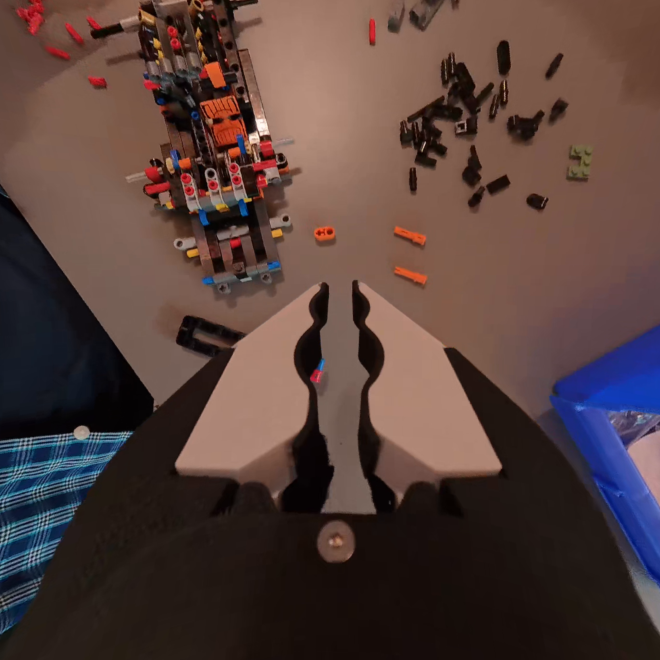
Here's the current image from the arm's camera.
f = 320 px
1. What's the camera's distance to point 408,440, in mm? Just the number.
69
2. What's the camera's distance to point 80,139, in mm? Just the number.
252
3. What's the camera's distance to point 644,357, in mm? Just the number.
205
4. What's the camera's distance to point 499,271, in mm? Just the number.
244
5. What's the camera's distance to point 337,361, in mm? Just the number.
253
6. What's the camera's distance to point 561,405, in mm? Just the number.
207
